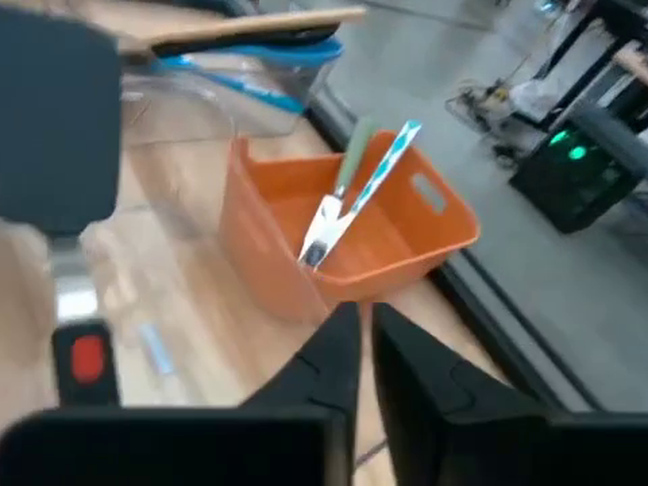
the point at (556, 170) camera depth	2.591m
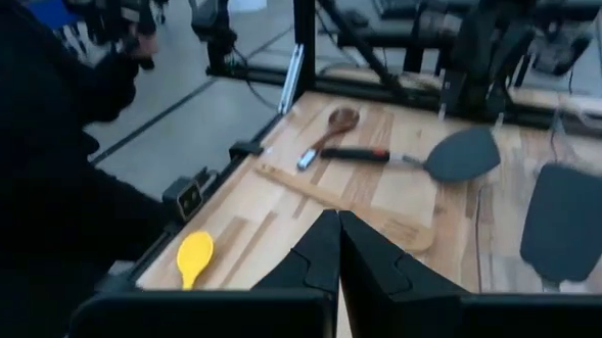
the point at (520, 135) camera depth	0.620m
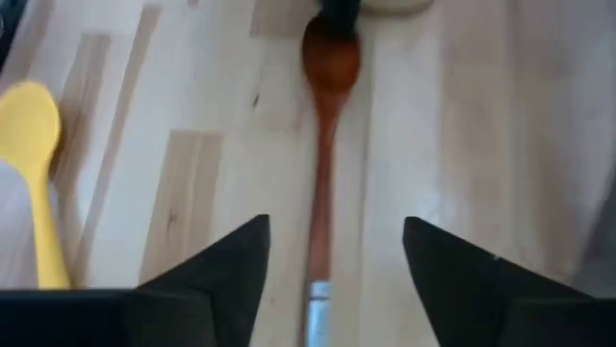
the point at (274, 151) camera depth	0.204m
